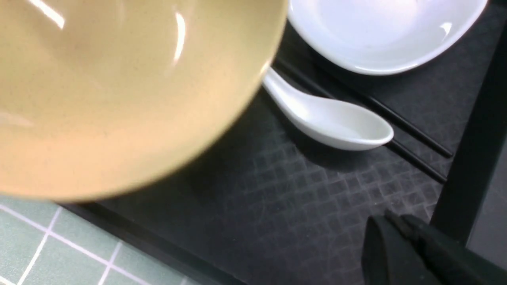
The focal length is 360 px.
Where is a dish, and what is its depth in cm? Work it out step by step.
Location: (379, 37)
Opposite edges: (302, 37), (460, 37)
Size in the image = 460 - 302 = 158 px
Actual size ≈ 10.8 cm
Depth = focal length * actual size / size in the image = 360 * 10.8 / 158 = 24.6 cm
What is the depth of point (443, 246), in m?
0.092
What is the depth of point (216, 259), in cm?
23.5
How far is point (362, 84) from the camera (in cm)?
26.3
